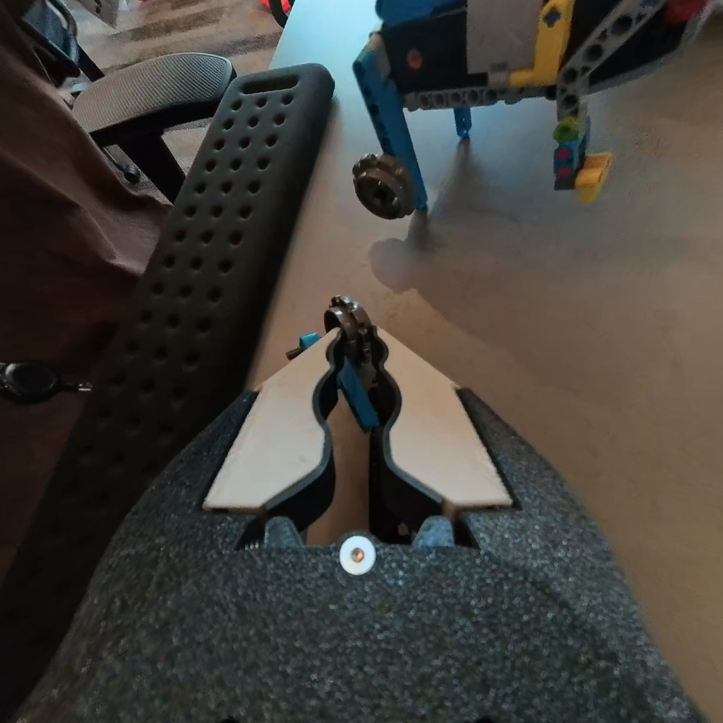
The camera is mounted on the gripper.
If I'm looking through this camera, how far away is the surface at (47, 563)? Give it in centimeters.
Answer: Roughly 16.3cm.
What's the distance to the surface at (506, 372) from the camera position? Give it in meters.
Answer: Roughly 0.158m.
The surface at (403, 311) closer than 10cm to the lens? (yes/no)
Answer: No.
